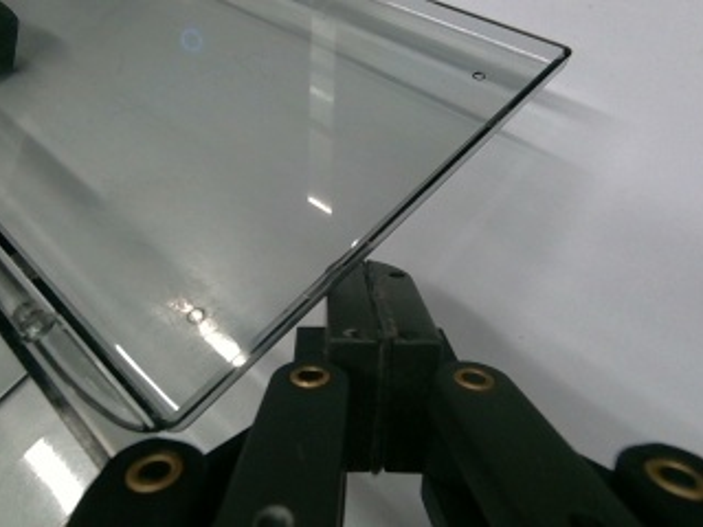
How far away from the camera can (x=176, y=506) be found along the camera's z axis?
0.160ft

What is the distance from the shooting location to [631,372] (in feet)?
0.351

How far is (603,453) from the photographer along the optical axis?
0.100 metres

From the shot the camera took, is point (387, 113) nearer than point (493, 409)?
No

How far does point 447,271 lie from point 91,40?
0.579 feet

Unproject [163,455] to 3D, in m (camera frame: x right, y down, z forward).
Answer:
(-0.023, 0.023, 0.056)

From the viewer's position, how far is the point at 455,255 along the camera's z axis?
0.125 metres

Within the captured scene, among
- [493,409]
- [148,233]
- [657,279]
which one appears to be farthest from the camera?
[148,233]

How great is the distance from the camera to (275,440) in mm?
55

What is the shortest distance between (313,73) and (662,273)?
120 millimetres

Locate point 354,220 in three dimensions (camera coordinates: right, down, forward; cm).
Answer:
(0.1, -1.2, 13.2)

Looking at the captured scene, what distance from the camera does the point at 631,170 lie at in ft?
0.432

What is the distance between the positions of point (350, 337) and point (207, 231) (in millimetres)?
78

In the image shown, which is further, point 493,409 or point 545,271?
point 545,271

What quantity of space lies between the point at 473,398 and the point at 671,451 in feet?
0.074

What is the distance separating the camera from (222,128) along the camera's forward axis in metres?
0.156

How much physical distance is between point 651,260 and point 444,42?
9.6cm

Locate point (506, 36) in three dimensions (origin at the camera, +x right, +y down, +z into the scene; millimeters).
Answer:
(51, -76, 162)

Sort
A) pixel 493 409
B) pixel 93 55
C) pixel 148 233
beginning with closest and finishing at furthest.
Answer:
pixel 493 409
pixel 148 233
pixel 93 55

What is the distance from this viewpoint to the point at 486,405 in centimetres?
6.3

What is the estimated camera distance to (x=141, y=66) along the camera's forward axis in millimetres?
178

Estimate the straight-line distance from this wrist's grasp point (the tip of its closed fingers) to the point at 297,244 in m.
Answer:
0.026

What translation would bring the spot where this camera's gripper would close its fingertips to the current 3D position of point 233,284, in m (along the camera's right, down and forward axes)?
(-0.032, -0.001, 0.013)

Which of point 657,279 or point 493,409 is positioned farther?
point 657,279

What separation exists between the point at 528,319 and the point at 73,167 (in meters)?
0.148

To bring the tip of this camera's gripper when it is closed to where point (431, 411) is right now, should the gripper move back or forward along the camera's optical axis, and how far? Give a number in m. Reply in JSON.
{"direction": "back", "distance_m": 0.045}

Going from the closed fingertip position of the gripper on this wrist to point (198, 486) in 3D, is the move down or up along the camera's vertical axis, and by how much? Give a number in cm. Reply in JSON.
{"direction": "down", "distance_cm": 1.8}
